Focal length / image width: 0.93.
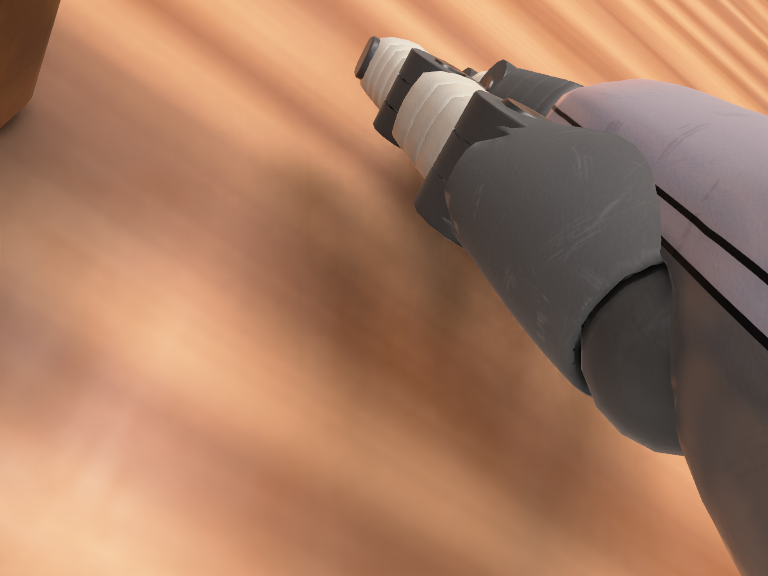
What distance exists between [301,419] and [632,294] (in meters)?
0.083

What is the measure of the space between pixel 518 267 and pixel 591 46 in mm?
257

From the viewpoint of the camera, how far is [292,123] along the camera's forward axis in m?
0.184

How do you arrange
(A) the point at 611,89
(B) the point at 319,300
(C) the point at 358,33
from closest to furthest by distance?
(A) the point at 611,89, (B) the point at 319,300, (C) the point at 358,33

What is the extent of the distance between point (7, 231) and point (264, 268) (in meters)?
0.050

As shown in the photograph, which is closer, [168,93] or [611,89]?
[611,89]

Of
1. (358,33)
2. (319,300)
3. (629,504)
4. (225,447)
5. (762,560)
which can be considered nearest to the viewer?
(762,560)

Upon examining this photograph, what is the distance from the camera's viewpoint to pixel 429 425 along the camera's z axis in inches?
6.32

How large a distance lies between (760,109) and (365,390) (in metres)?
0.349

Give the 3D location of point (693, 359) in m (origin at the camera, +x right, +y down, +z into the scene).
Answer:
(0.028, 0.006, 0.064)

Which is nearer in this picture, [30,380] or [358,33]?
[30,380]

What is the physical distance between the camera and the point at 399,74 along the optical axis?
0.466ft

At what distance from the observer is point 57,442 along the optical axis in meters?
0.116

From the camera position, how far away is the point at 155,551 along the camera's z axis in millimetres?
116

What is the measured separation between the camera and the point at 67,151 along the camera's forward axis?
0.143 metres

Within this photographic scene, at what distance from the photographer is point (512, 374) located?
0.184m

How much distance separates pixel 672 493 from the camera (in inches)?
7.72

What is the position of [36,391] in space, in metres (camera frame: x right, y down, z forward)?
(-0.057, 0.017, 0.118)

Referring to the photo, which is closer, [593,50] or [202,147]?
[202,147]

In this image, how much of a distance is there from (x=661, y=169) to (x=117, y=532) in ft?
0.317

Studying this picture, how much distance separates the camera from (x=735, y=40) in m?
0.441

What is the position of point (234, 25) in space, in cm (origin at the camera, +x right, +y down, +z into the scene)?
(-3.9, -6.9, 19.0)
